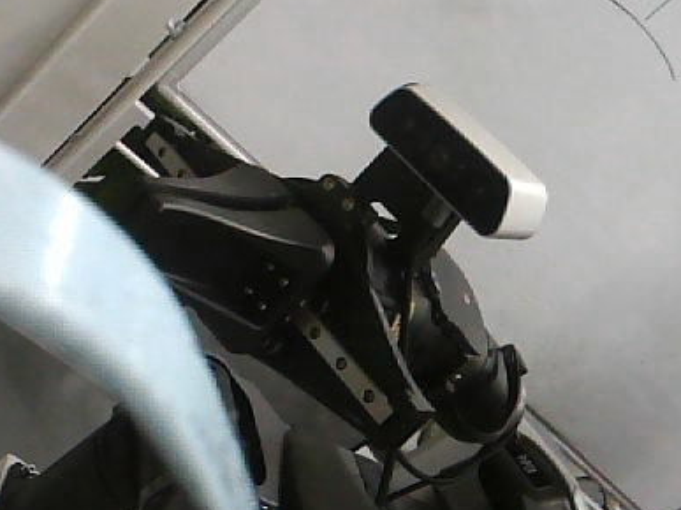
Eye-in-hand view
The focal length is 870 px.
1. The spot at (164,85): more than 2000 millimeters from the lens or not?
No.
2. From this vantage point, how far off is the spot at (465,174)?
Roughly 331 millimeters from the viewpoint.
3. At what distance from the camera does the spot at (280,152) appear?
Maybe 1149 millimeters.
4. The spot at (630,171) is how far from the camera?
Roughly 1212 millimeters from the viewpoint.
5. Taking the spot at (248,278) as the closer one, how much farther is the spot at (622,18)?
The spot at (622,18) is farther by 794 millimeters.
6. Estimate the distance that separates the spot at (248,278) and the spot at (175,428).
About 231 millimeters, straight-line.
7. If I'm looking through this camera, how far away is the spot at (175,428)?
Close to 81 millimeters.
